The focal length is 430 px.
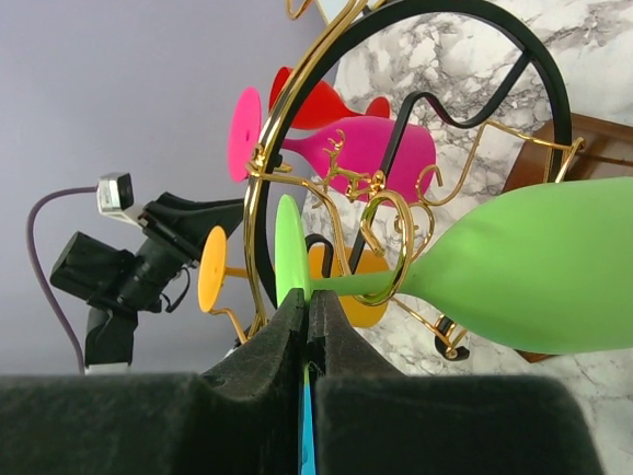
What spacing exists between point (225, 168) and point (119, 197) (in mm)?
419

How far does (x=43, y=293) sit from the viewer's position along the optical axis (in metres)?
0.799

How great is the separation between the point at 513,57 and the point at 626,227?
360 mm

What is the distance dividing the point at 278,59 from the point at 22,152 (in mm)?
468

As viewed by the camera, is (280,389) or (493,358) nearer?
(280,389)

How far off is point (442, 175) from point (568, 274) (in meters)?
0.393

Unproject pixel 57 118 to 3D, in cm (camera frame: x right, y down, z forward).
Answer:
(-42.6, -19.6, 72.0)

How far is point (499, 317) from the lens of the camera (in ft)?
0.543

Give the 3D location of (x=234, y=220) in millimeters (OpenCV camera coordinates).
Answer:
(-101, -21, 541)

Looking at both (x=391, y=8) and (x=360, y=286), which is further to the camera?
(x=391, y=8)

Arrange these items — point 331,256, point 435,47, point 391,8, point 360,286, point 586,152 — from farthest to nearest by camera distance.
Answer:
point 435,47
point 586,152
point 331,256
point 391,8
point 360,286

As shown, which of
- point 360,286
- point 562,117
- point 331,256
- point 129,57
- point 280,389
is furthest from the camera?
point 129,57

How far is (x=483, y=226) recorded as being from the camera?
0.173 m

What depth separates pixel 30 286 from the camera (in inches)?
30.97

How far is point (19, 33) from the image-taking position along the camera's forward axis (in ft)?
2.185

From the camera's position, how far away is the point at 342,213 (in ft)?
2.464

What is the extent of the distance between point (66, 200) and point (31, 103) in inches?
6.38

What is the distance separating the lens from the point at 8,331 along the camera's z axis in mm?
796

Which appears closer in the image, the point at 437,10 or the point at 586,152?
the point at 437,10

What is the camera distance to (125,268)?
1.775 feet

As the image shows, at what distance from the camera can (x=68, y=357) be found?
85.8 cm

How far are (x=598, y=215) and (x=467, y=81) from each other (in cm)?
39.8

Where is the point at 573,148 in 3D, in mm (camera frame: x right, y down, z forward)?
(210, -73, 343)
